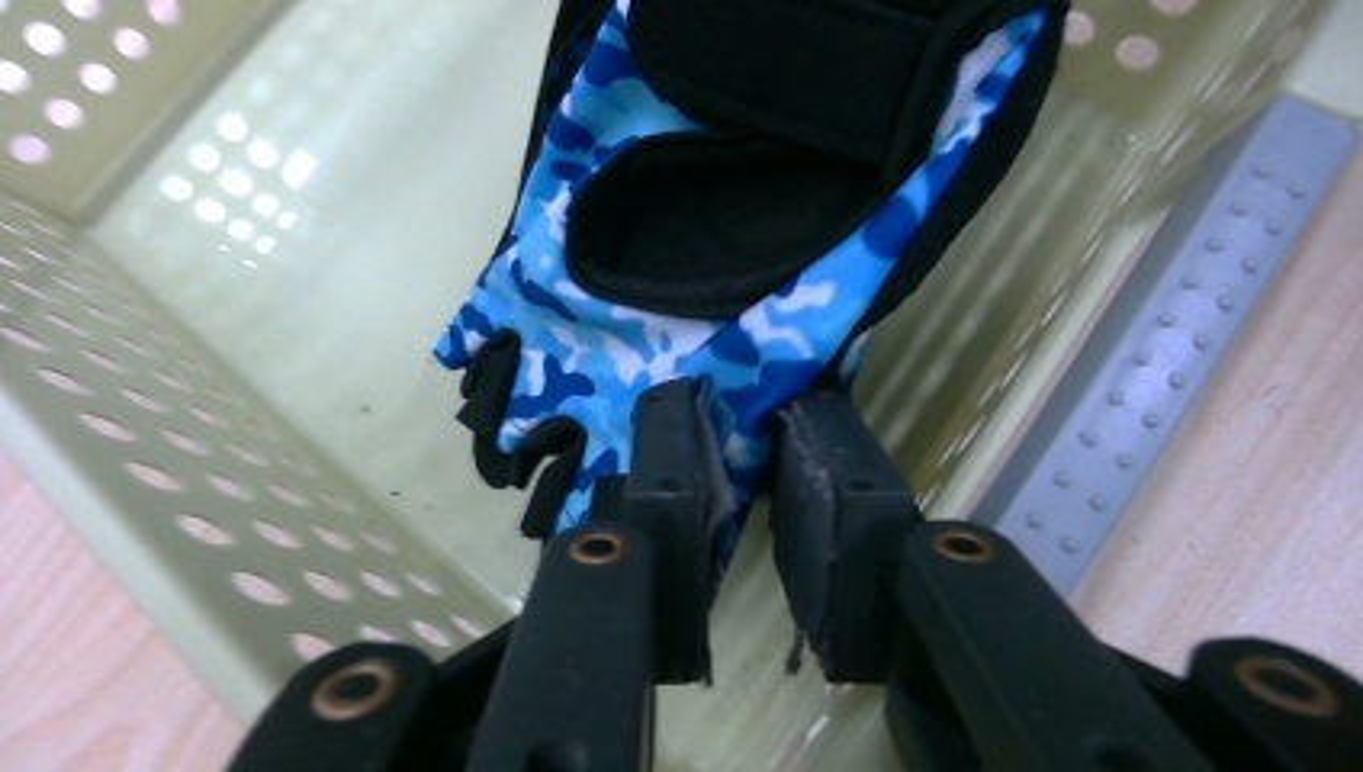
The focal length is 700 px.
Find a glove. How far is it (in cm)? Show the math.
Location: (779, 139)
Edge pixels: (530, 170), (891, 305)
Span in the image = sqrt((891 - 530)^2 + (305 - 170)^2) = 385 px
Actual span ≈ 5.6 cm
Depth = focal length * actual span / span in the image = 700 * 5.6 / 385 = 10.2 cm
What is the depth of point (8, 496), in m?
0.201
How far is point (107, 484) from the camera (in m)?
0.105
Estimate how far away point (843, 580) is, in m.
0.072
